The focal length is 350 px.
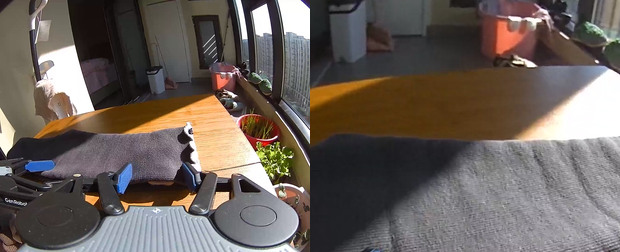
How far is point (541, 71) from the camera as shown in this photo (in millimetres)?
417

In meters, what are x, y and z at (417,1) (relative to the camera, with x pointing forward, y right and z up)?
(2.389, -0.348, 0.900)

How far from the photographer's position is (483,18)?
2062mm

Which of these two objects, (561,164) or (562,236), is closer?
(562,236)

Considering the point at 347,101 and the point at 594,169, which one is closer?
the point at 594,169

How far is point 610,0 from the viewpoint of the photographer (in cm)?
168.2

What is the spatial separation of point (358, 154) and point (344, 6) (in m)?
1.897

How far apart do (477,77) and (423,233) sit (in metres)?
0.255

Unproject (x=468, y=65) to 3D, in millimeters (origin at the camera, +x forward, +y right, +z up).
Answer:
(1992, 18, 350)

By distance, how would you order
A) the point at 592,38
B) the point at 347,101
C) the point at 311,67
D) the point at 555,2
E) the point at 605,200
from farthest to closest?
the point at 555,2 > the point at 311,67 > the point at 592,38 > the point at 347,101 > the point at 605,200

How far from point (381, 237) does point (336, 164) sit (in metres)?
0.062

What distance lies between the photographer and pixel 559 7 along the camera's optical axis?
2.211 metres

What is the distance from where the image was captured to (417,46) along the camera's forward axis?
227.6 centimetres

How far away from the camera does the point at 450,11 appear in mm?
2501

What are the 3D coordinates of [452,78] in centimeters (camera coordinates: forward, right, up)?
(38.1, -1.4, 5.3)

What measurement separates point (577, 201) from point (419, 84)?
0.760 feet

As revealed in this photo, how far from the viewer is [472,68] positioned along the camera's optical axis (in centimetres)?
195.4

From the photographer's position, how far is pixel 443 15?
2505 millimetres

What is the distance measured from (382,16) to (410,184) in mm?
2399

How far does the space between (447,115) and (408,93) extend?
0.059m

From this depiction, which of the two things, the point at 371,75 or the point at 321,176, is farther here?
the point at 371,75

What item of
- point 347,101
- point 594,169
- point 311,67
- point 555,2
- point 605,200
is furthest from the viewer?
point 555,2

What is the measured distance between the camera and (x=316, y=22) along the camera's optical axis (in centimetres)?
215.9
